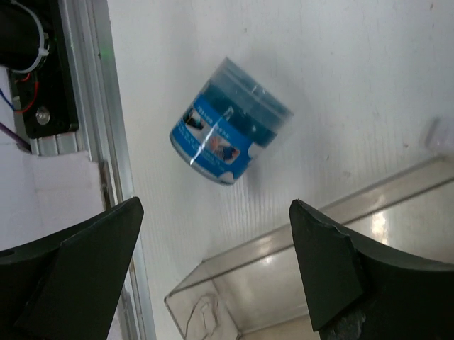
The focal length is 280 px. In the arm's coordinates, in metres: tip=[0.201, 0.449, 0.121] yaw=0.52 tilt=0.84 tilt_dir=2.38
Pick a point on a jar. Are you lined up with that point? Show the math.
Jar: pixel (230, 120)
Where the gripper would land, going straight down: (254, 183)
Offset right in the picture ≈ -0.001 m
Offset up in the picture ≈ 0.048 m
Picture right, in the arm's axes = (cos(yaw), sin(yaw)) = (cos(0.52), sin(0.52)) = (0.868, 0.497)
Picture up, in the arm's axes = (-sin(yaw), cos(yaw)) = (-0.497, 0.868)
Move = offset right * picture right + offset up * picture up = -0.001 * (0.868, 0.497) + 0.048 * (-0.497, 0.868) = (-0.025, 0.041) m
New position = tip + move = (0.201, 0.449) + (-0.025, 0.041) = (0.176, 0.490) m
Distance to move = sqrt((-0.025)^2 + 0.041^2) = 0.048 m
Lined up (within 0.02 m)? 0.048 >= 0.02, so no
